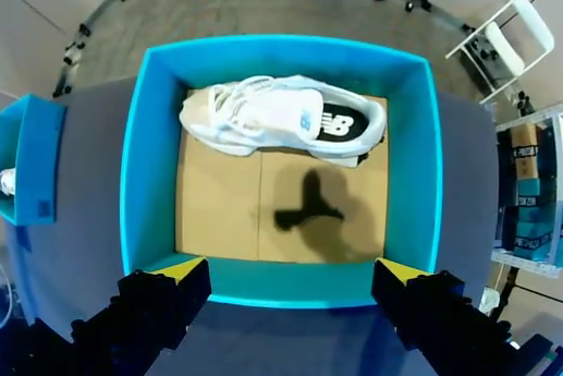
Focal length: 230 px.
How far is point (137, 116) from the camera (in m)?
0.228
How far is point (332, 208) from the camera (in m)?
0.355
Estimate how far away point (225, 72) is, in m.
0.307
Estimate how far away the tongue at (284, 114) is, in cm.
28.8
